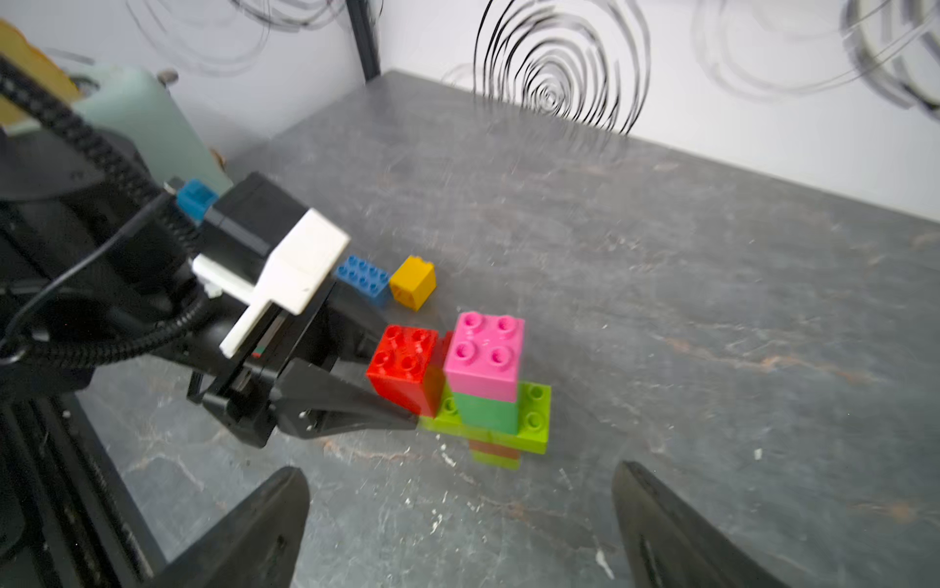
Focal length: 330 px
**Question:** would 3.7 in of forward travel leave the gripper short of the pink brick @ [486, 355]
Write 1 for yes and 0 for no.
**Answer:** 0

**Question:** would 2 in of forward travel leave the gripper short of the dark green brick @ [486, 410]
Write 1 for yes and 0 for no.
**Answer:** 1

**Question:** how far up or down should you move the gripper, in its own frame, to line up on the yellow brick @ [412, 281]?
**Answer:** Down: 5.5 cm.

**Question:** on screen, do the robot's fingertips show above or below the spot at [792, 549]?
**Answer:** Above.

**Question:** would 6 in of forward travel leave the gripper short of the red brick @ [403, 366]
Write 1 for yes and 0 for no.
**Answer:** 0

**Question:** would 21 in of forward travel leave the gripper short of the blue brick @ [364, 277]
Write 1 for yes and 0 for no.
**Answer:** 0

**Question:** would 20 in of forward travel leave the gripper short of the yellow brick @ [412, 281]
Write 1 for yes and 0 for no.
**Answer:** 0

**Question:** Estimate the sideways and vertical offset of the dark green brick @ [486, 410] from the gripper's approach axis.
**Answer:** Right: 1.2 cm / down: 3.8 cm.

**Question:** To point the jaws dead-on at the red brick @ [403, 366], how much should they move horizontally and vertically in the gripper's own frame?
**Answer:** Left: 3.1 cm / down: 2.1 cm.

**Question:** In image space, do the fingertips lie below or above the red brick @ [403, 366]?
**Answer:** Below.

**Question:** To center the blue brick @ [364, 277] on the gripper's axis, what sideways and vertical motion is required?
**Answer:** Left: 10.7 cm / down: 5.8 cm.

